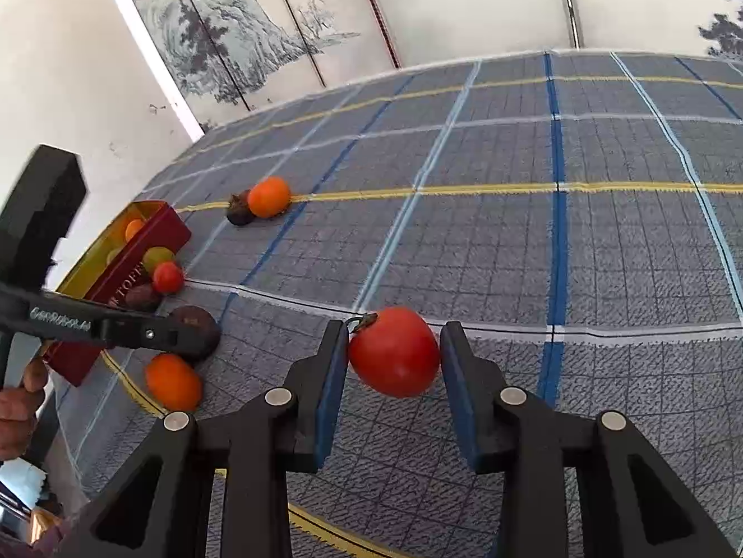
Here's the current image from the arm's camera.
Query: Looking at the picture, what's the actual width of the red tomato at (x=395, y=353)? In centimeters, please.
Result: 2.9 cm or so.
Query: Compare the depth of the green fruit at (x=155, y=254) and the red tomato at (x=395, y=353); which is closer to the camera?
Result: It looks like the red tomato is nearer.
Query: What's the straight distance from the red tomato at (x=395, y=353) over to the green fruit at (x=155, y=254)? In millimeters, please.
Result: About 292 mm, straight-line.
